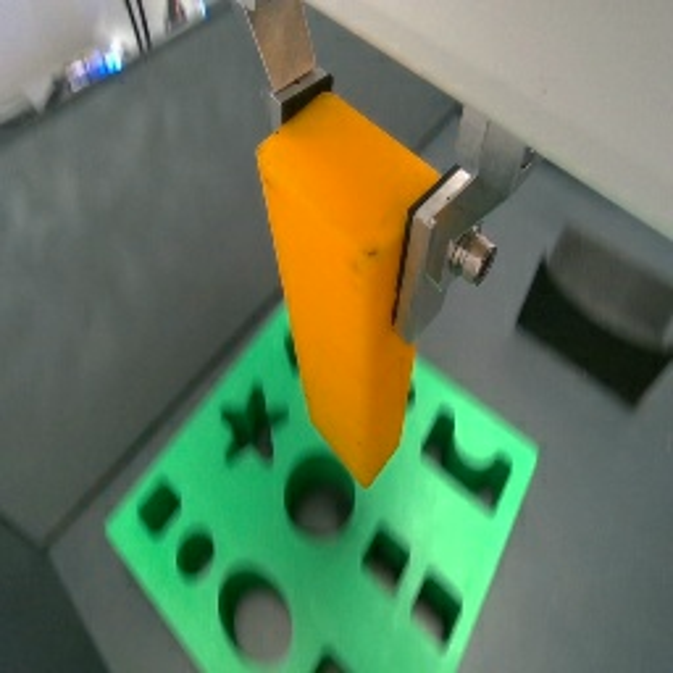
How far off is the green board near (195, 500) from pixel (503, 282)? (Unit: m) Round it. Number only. 0.36
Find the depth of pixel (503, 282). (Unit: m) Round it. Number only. 0.45
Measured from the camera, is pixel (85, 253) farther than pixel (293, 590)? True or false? True.
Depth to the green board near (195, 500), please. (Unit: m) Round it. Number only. 0.30
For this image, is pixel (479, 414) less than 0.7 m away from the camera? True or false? True.
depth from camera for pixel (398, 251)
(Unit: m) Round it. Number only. 0.11
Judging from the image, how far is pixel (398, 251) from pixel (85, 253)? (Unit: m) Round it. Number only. 0.33
